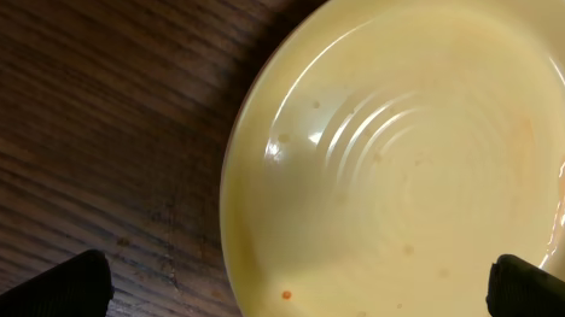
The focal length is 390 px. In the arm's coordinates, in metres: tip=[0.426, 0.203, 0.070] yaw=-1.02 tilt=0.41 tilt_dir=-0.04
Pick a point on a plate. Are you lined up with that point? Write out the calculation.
Plate: at (431, 145)
Going straight down, the gripper lands at: (259, 199)
Gap right in the image ≈ 0.077 m
Gap up in the image ≈ 0.020 m
Image right, in the arm's axes = (cos(yaw), sin(yaw)) = (cos(-1.02), sin(-1.02)) = (0.523, -0.852)
Image up, in the arm's axes = (-sin(yaw), cos(yaw)) = (0.852, 0.523)
Move = gap right × image right + gap up × image up = 0.077 × (0.523, -0.852) + 0.020 × (0.852, 0.523) = (0.057, -0.055) m
Target = tip + move = (0.426, 0.203) + (0.057, -0.055) = (0.483, 0.148) m
Length of the move = √(0.057² + (-0.055)²) = 0.079 m
Lined up (within 0.02 m)? 0.079 ≥ 0.02, so no
